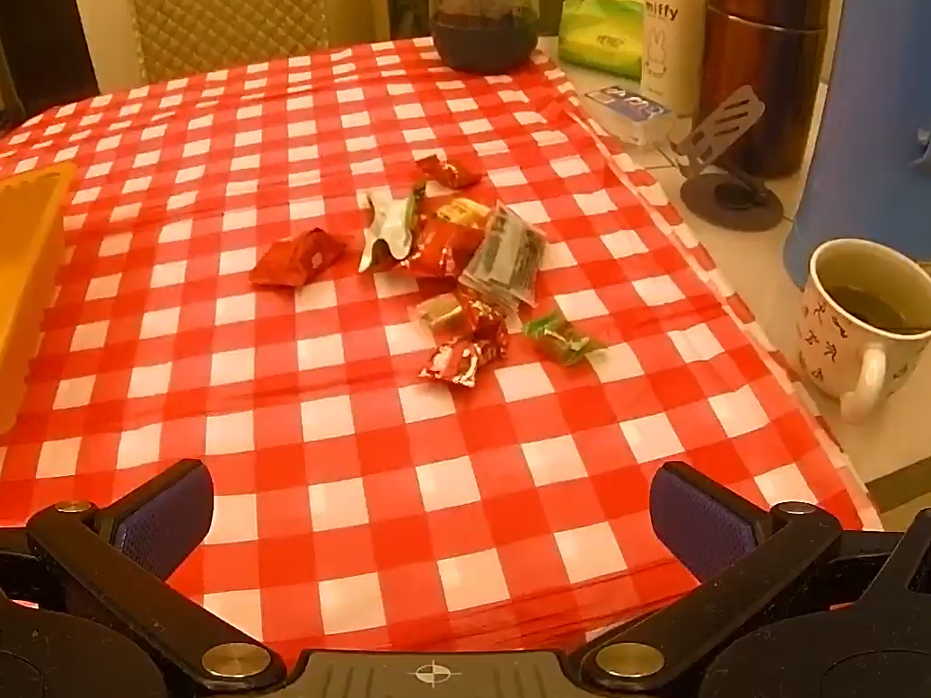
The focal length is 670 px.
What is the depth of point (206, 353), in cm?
41.0
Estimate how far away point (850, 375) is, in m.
0.314
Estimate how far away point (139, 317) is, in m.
0.442
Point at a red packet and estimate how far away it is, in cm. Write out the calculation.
Pixel: (301, 257)
Opposite edges: (252, 282), (337, 239)
Apparent size = √((337 - 252)² + (282 - 239)²) = 95 px
Real size ≈ 6.7 cm
Depth = focal length × real size / apparent size = 670 × 6.7 / 95 = 47.3 cm
